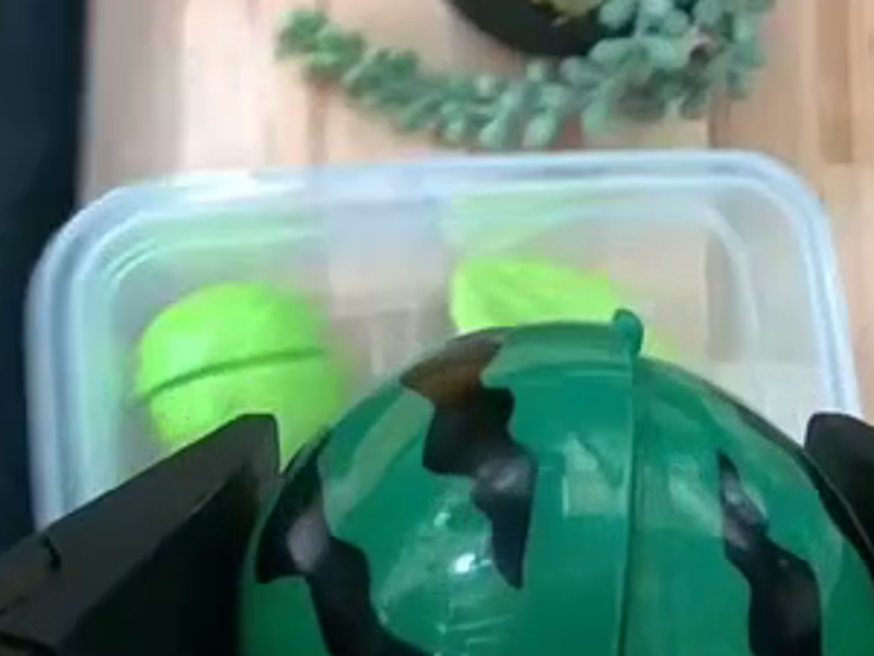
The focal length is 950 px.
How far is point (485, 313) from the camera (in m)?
0.256
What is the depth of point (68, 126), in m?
0.246
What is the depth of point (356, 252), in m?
0.280
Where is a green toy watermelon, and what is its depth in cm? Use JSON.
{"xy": [569, 631], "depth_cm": 6.9}
